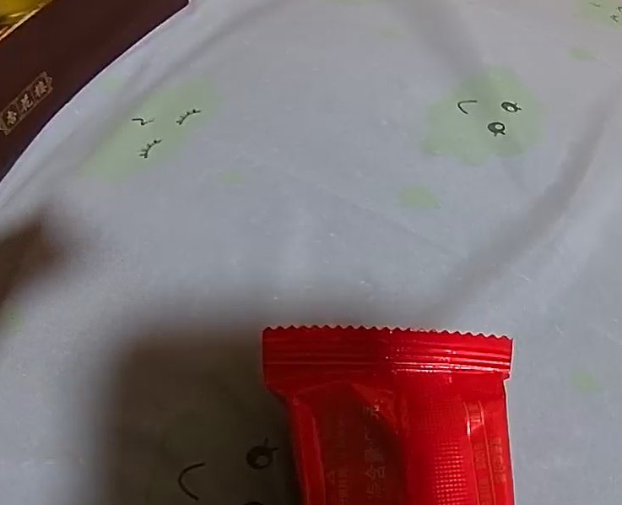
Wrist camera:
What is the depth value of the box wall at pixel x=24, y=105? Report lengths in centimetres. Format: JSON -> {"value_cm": 21.4}
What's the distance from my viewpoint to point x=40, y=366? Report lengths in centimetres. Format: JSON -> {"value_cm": 14.8}
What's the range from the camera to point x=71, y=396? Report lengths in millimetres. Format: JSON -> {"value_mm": 140}
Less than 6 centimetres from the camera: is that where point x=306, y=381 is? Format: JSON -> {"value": false}
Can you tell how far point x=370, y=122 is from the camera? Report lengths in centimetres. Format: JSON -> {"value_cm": 20.0}
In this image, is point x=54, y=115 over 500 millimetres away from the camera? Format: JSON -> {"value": false}
